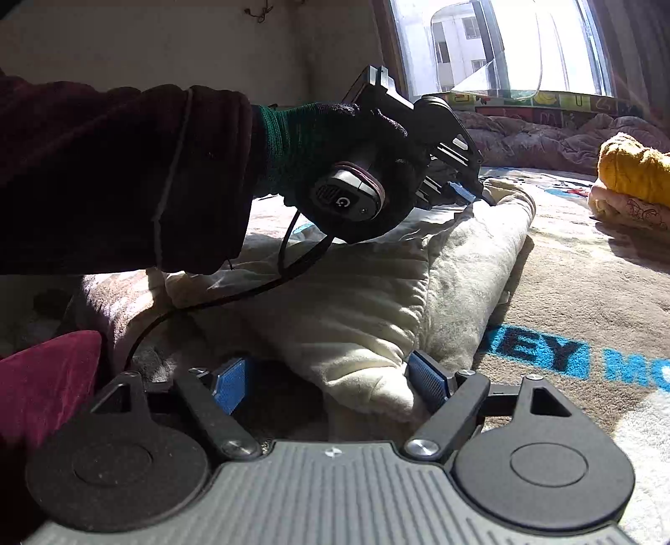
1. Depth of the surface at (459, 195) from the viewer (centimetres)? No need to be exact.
It's roughly 28 cm from the lens.
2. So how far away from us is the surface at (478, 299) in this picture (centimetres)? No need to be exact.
17 cm.
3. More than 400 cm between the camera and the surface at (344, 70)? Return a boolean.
false
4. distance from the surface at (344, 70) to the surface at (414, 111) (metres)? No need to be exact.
My estimate is 2.19 m.
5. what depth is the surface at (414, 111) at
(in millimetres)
Estimated at 221 mm.
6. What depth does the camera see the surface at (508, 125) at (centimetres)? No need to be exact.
It's roughly 128 cm from the lens.
